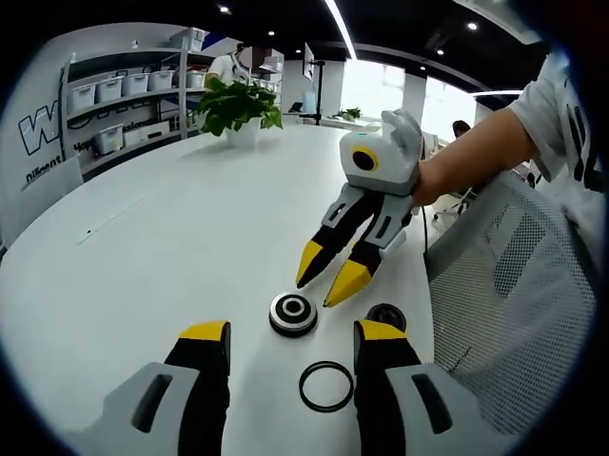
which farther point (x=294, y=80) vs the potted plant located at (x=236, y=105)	point (x=294, y=80)
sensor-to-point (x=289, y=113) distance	1.799 m
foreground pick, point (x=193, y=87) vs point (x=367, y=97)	point (x=193, y=87)
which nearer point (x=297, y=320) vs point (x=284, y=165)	point (x=297, y=320)
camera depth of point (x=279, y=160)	0.606 m
